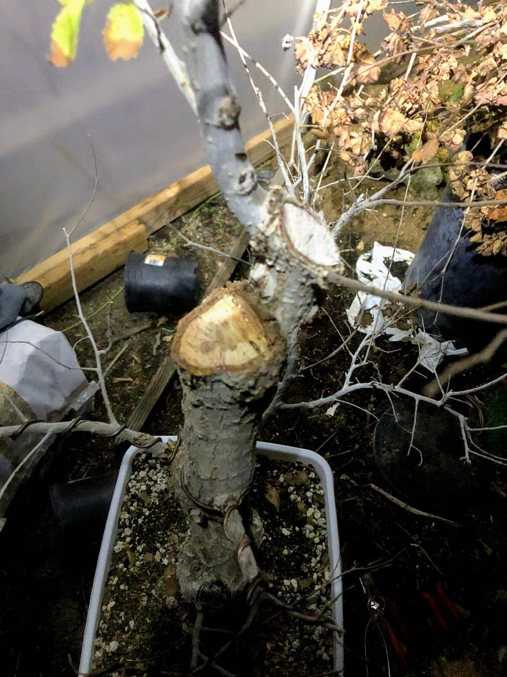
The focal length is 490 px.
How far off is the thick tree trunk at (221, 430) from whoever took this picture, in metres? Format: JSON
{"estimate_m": 0.499}
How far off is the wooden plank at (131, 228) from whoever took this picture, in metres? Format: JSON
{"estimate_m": 1.162}
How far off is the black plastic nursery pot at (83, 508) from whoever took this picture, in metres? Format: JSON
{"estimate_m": 0.801}
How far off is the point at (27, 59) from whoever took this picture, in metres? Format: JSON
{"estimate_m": 0.794}
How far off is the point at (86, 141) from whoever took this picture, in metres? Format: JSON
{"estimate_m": 0.989}
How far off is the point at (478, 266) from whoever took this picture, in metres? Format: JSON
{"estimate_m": 0.952}
